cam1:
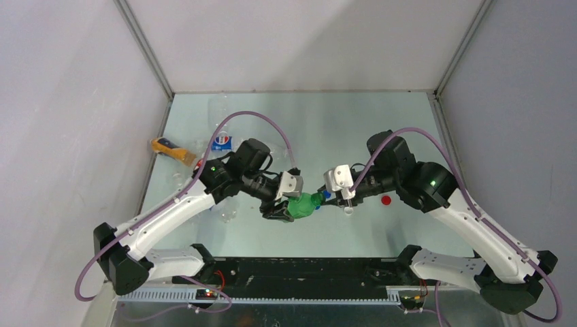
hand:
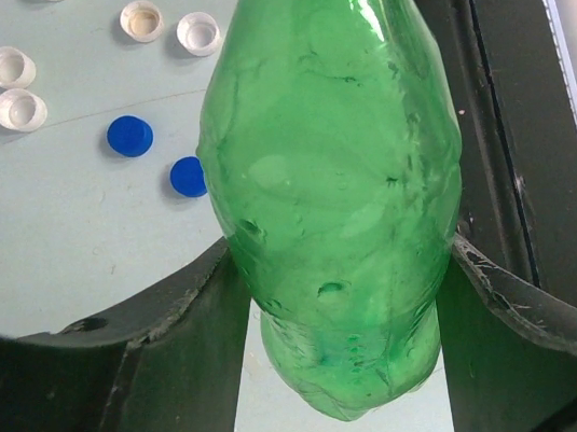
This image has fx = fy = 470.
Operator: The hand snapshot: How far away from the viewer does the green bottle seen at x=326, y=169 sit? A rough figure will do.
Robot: about 3 in
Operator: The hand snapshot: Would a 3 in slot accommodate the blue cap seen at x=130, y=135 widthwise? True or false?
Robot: true
